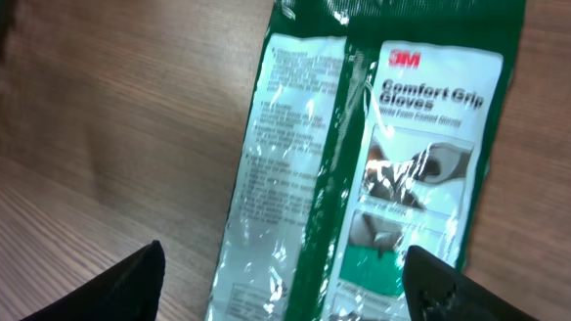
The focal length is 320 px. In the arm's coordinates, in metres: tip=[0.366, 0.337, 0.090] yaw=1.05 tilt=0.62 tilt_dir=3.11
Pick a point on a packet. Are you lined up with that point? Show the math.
Packet: pixel (389, 47)
Spot straight below the gripper: (333, 222)
Gap right in the picture ≈ 0.032 m
Gap up in the picture ≈ 0.097 m
Picture right, in the arm's axes = (cos(yaw), sin(yaw)) = (cos(1.05), sin(1.05)) = (0.498, 0.867)
Picture up, in the arm's axes = (-sin(yaw), cos(yaw)) = (-0.867, 0.498)
Move = gap right × picture right + gap up × picture up = 0.032 × (0.498, 0.867) + 0.097 × (-0.867, 0.498) = (-0.068, 0.076) m
Goal = tip + move = (0.366, 0.337) + (-0.068, 0.076) = (0.298, 0.413) m
Length of the move = √((-0.068)² + 0.076²) = 0.102 m
Lined up (within 0.02 m)? 0.102 ≥ 0.02, so no
